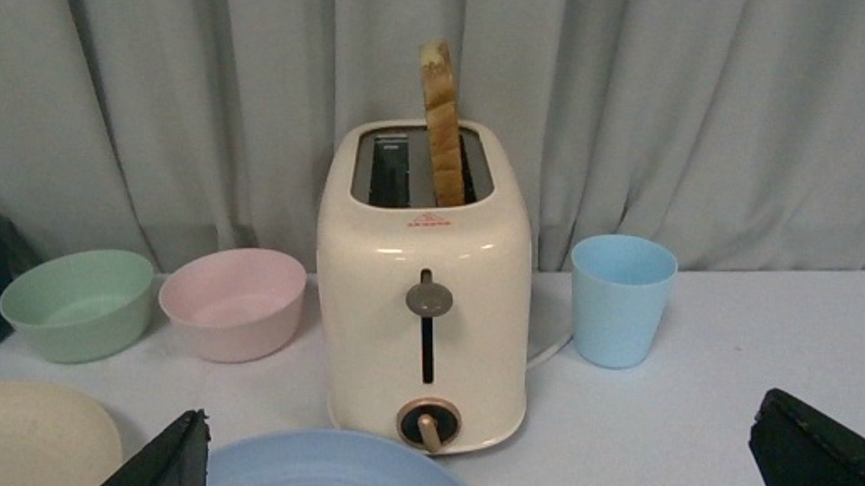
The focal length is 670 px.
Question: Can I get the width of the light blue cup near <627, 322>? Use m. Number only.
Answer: 0.066

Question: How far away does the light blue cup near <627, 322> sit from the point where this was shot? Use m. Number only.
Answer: 0.483

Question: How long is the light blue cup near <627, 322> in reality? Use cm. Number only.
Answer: 10.3

